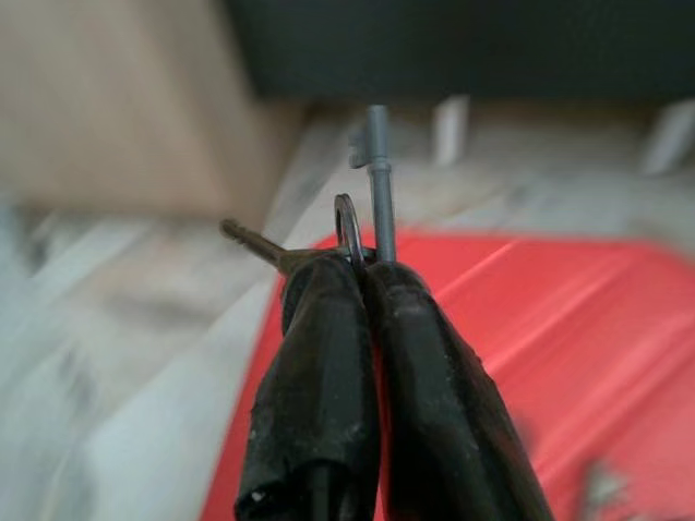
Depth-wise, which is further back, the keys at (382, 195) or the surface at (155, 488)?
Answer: The surface at (155, 488) is farther.
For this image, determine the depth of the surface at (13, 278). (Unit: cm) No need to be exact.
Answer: The surface at (13, 278) sits about 93 cm away.
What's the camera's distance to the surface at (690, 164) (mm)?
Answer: The depth is 870 mm.
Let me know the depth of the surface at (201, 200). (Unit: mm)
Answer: 821 mm, roughly.
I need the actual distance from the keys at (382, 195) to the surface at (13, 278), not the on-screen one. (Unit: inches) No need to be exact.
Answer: About 43 in.
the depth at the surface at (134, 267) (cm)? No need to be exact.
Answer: 90 cm.
